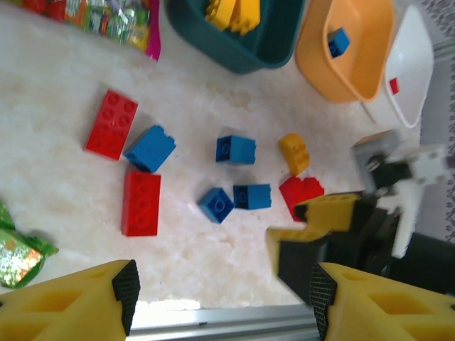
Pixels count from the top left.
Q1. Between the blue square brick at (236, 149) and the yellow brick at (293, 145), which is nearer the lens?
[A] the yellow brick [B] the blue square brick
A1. B

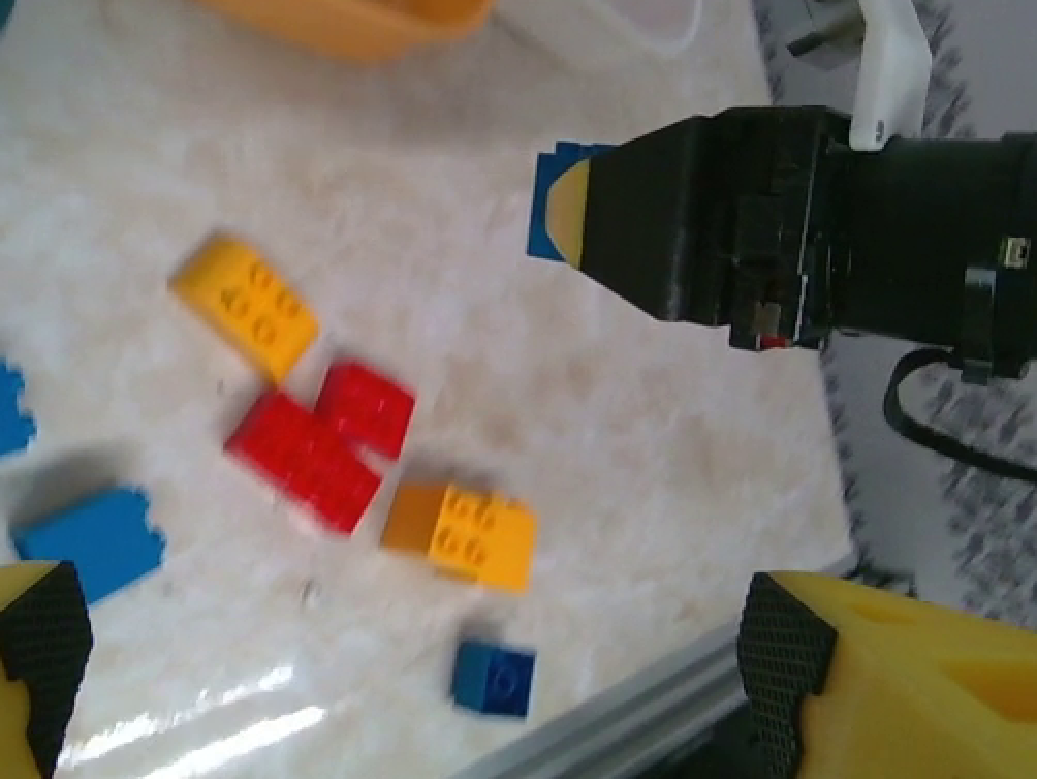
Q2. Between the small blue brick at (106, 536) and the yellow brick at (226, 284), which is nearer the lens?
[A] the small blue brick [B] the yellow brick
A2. A

